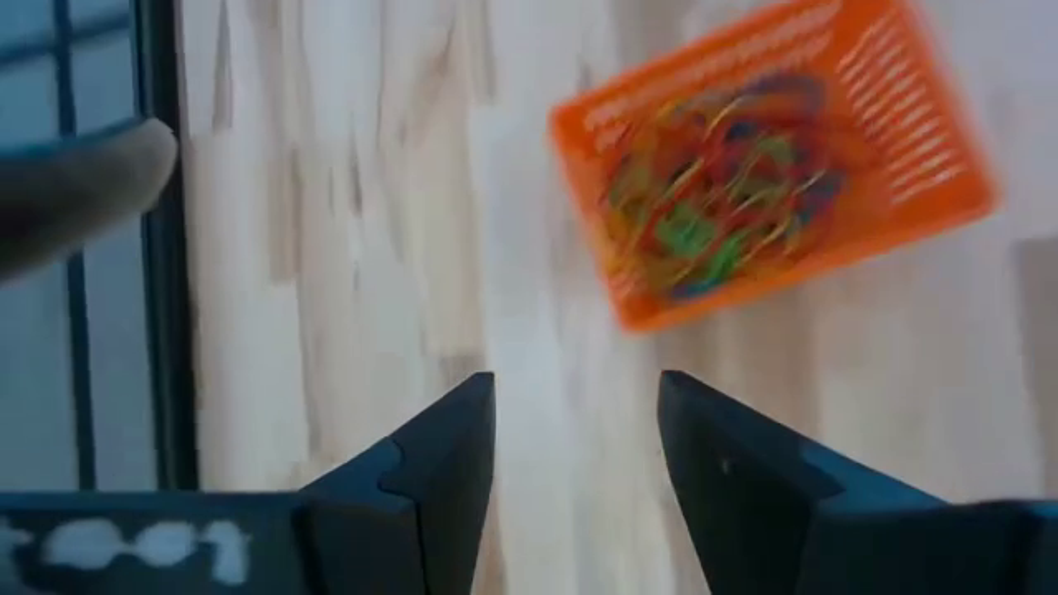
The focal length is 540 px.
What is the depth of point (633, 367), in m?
0.293
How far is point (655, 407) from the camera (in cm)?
28.9
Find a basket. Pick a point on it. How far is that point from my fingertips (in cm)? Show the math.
Where the fingertips would meet: pixel (582, 397), depth ≈ 11.0 cm
Basket: pixel (847, 42), depth ≈ 24.8 cm
Forward = object depth − fingertip depth = 24.8 − 11.0 = 13.8 cm
Right of the fingertips ≈ 13.7 cm
Down from the fingertips ≈ -14.1 cm
Straight-line distance = √(forward² + right² + down²) = √(13.8² + 13.7² + (-14.1)²) = 24.0 cm
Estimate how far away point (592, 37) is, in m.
0.307
